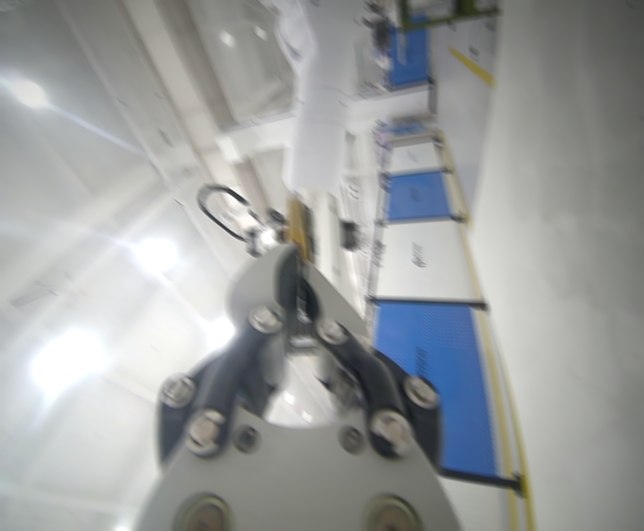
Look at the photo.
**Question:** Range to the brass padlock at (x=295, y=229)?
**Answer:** 0.13 m

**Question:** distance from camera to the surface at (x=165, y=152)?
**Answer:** 3.42 m

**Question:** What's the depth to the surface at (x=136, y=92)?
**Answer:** 2.87 m

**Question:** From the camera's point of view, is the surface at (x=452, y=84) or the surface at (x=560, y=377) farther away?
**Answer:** the surface at (x=452, y=84)

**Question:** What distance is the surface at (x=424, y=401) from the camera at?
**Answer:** 0.07 m

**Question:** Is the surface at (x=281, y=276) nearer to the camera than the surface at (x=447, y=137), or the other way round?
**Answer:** the surface at (x=281, y=276)

